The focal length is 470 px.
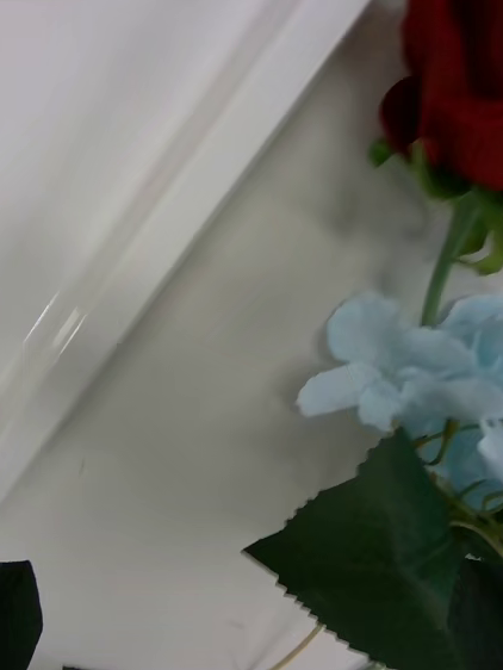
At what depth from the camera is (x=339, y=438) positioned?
0.217m

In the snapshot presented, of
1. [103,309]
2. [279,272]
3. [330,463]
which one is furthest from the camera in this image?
[330,463]

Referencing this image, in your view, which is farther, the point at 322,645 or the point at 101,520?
the point at 322,645

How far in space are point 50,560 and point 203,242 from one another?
171 millimetres

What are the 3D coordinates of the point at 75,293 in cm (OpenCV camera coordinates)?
(-5.9, -1.4, 15.7)

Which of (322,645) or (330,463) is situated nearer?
(330,463)

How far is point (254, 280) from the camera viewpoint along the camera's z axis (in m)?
0.173

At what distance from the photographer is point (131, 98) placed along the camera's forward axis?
5.33 inches

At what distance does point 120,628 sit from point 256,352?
185 mm

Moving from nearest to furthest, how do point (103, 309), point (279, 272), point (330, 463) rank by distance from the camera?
1. point (103, 309)
2. point (279, 272)
3. point (330, 463)

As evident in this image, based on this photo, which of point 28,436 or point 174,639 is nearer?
point 28,436

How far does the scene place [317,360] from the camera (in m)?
0.195

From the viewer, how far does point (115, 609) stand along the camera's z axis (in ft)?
0.802

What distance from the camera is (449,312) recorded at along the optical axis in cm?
19.6

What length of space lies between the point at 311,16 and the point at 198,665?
0.332 meters

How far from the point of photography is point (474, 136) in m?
0.112

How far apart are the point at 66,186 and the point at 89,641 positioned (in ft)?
0.805

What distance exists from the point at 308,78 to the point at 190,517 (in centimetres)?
19.1

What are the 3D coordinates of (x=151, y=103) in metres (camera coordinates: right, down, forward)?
(-0.029, -0.068, 0.137)

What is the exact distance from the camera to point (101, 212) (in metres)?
0.148

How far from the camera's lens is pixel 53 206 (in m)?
0.144

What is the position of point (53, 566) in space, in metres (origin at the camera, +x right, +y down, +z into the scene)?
(-0.096, 0.112, 0.221)

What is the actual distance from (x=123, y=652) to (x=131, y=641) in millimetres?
11
